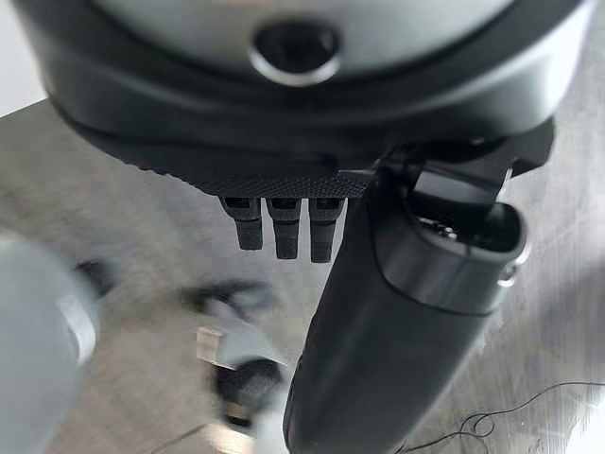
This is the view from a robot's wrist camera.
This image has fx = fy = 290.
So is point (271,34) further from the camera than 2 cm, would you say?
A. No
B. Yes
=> B
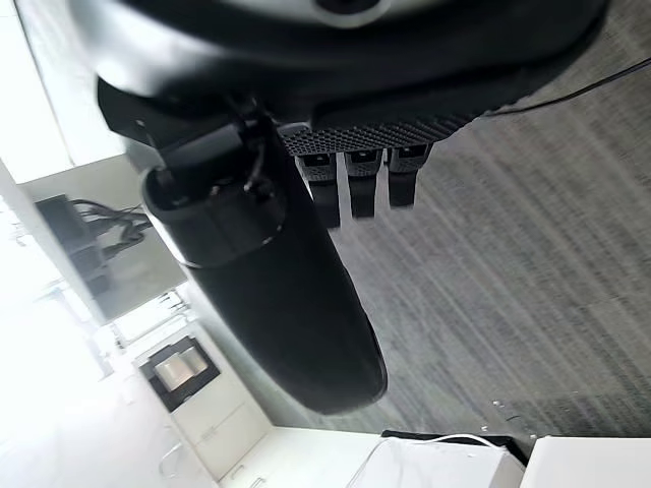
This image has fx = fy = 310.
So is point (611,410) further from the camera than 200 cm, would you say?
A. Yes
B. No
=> B
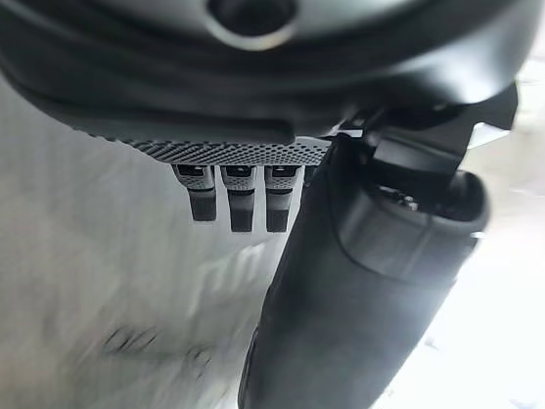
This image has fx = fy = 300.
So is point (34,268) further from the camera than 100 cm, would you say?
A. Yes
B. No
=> B
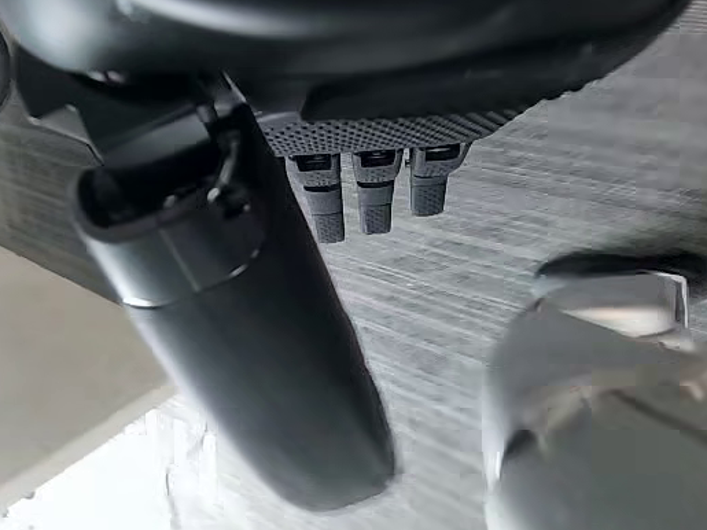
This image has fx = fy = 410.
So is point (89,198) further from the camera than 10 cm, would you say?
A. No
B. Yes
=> A
